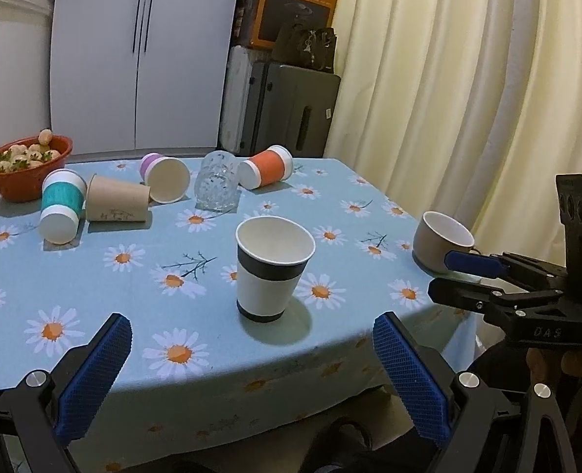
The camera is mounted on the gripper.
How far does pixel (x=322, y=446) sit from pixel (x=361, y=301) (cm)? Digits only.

39.6

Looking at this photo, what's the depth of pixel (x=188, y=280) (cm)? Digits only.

32.7

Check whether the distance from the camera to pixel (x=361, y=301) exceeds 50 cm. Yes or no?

No

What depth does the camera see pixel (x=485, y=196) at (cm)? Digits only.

83.5

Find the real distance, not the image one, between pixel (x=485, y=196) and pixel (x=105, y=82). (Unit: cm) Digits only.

176.6

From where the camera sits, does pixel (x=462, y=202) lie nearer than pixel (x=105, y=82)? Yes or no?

Yes

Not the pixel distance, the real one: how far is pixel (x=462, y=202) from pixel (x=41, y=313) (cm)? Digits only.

108.5

